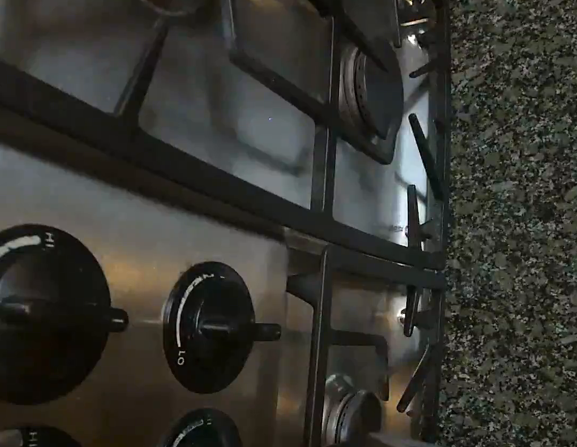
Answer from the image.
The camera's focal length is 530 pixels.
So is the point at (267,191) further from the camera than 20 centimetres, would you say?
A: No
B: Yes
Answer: B
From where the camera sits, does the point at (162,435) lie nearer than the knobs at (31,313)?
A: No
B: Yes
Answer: A
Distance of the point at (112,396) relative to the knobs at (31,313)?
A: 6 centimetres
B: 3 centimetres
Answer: A
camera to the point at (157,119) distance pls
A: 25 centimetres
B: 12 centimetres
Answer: A
